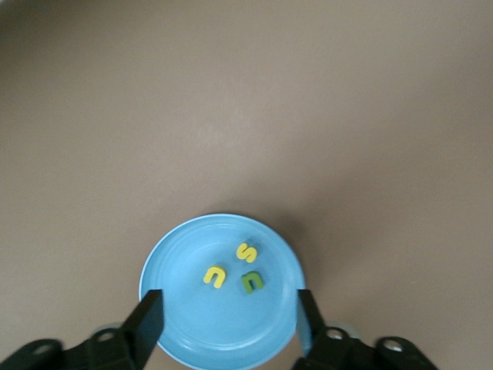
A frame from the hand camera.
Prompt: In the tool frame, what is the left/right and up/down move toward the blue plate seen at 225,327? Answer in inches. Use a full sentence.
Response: To line the gripper up with the blue plate seen at 225,327 in its own frame, it should move 0.8 in left and 5.1 in down.

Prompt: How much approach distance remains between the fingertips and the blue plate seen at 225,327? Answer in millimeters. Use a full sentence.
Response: The approach-axis offset between the TCP and the blue plate seen at 225,327 is 197 mm.

